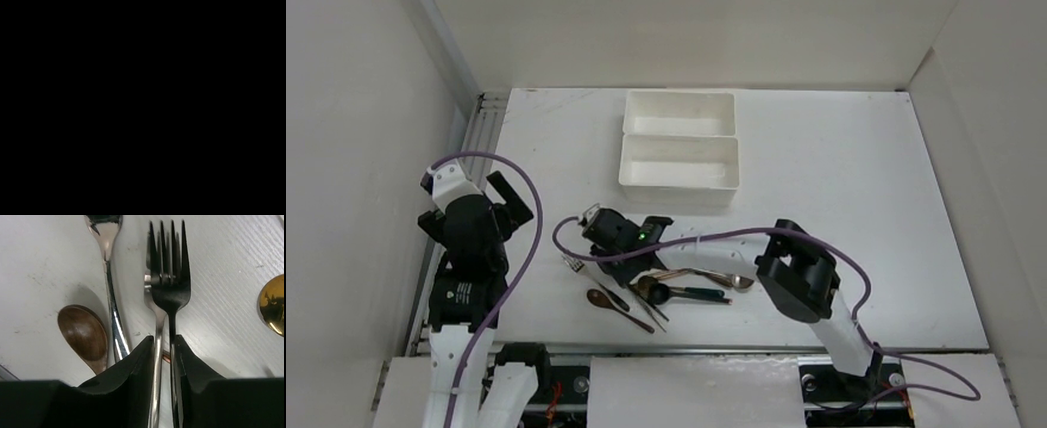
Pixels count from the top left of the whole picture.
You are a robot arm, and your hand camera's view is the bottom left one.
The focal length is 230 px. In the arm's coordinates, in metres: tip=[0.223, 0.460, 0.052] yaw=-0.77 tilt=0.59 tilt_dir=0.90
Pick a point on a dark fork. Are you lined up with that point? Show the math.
Dark fork: pixel (170, 281)
Going straight down, the gripper lands at: (166, 329)
Error right in the image ≈ 0.004 m
Error up in the image ≈ 0.037 m
Image right, in the arm's axes = (cos(yaw), sin(yaw)) = (cos(-0.77), sin(-0.77)) = (0.718, -0.696)
Image up, in the arm's axes = (-sin(yaw), cos(yaw)) = (0.696, 0.718)
Move = error right * image right + error up * image up = 0.004 * (0.718, -0.696) + 0.037 * (0.696, 0.718) = (0.029, 0.024) m
Target = tip + move = (0.223, 0.460) + (0.029, 0.024) = (0.252, 0.484) m
Distance to move = sqrt(0.029^2 + 0.024^2) = 0.038 m
Lined up (within 0.02 m)? 0.038 >= 0.02, so no
